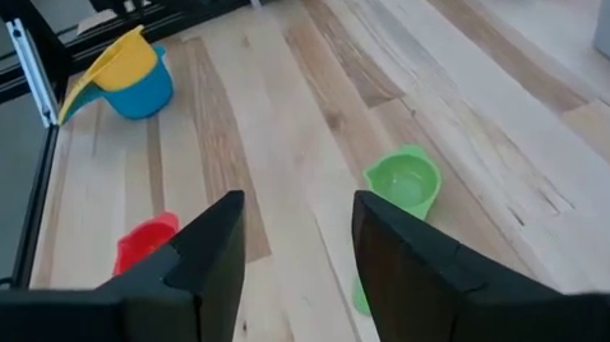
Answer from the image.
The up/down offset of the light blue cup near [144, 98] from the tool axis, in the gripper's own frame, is 2.7 inches down.
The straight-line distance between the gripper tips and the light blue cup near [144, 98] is 16.1 inches.
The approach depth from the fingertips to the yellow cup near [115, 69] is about 14.3 inches.
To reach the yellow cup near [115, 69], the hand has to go left.
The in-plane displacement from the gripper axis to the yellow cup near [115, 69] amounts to 7.0 inches left and 1.3 inches down.
